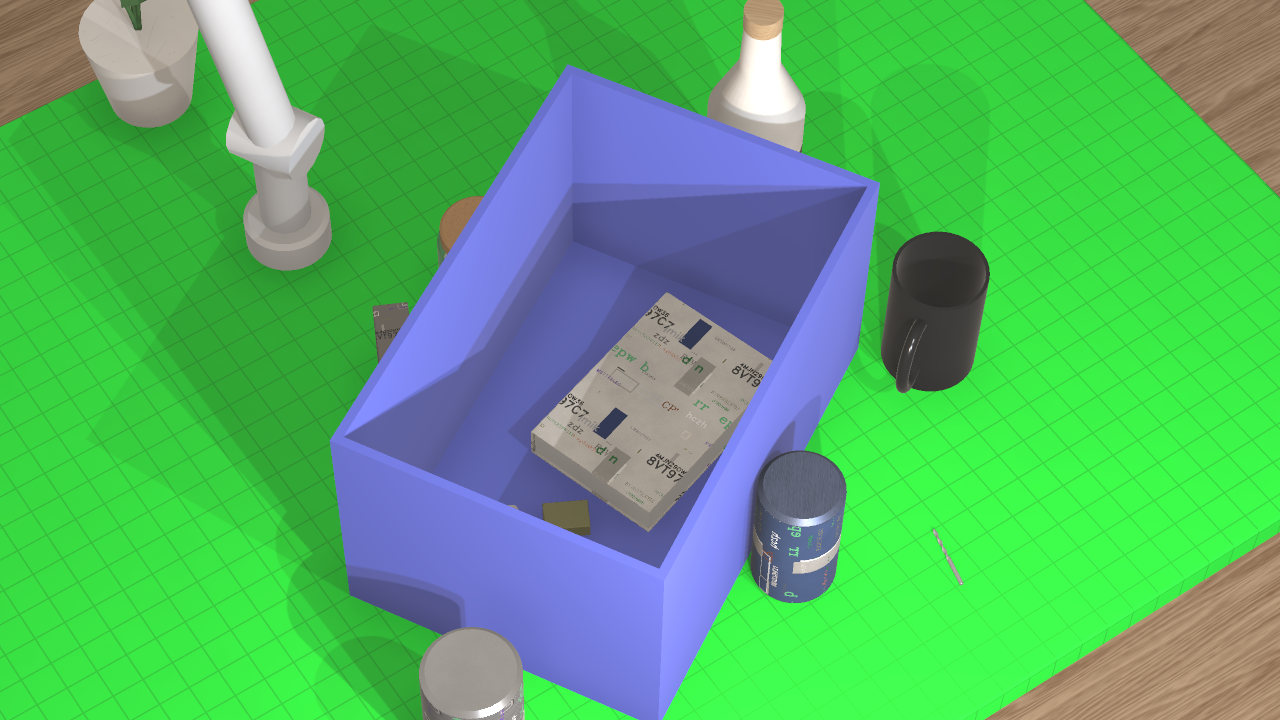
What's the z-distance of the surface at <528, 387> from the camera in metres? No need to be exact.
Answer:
2.4 m
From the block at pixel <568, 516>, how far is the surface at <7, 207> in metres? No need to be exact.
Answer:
0.6 m
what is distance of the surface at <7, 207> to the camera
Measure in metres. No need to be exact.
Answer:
2.5 m
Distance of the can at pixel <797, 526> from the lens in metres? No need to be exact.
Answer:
2.2 m
